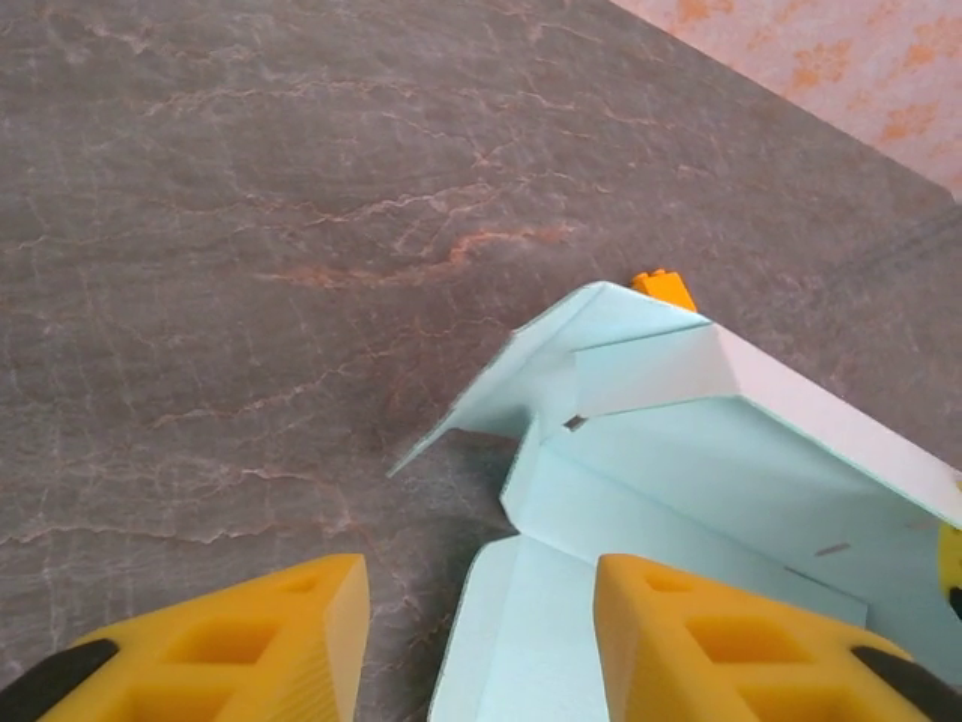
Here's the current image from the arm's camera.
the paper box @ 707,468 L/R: right
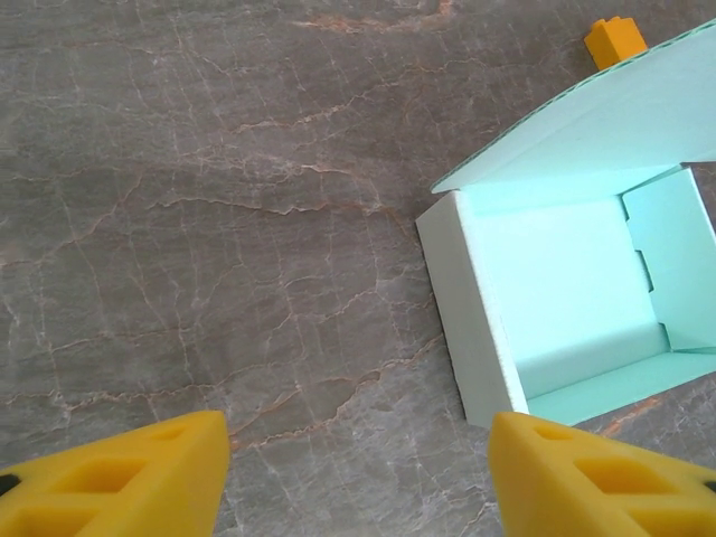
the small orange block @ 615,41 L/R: right
